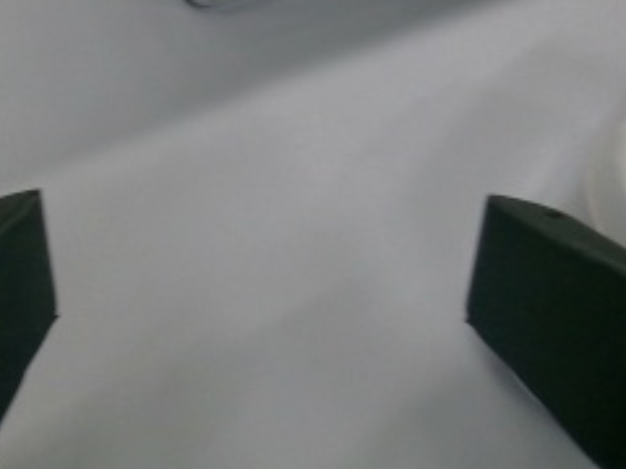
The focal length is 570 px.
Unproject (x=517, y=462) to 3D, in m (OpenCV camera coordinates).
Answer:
(0.047, 0.054, 0.141)

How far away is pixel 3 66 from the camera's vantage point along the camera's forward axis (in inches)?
7.12

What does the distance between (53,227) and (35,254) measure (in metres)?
0.07

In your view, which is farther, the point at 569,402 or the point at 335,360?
the point at 335,360

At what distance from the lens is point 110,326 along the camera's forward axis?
0.14 meters

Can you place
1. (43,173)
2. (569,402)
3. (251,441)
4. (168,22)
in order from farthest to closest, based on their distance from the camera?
(168,22)
(43,173)
(251,441)
(569,402)

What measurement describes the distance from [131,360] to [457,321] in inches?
3.41

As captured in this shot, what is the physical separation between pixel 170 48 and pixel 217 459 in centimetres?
14.1

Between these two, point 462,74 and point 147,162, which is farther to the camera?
point 462,74

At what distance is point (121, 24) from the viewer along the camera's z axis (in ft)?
0.66

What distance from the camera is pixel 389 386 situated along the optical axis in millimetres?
145

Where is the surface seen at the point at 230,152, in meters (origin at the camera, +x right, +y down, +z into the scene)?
(-0.026, -0.026, 0.177)

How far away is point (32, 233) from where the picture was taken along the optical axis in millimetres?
90

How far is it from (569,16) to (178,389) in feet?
0.70

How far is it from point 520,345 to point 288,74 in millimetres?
132

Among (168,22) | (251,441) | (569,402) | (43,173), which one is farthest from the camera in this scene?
(168,22)

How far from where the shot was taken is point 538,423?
0.15m

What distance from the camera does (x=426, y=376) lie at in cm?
14.9

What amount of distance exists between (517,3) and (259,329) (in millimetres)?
182

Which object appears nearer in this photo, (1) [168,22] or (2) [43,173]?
(2) [43,173]

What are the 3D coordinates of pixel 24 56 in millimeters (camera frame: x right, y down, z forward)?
(-100, -63, 185)

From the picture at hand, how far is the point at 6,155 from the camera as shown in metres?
0.16

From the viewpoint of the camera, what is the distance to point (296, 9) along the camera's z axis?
220 millimetres
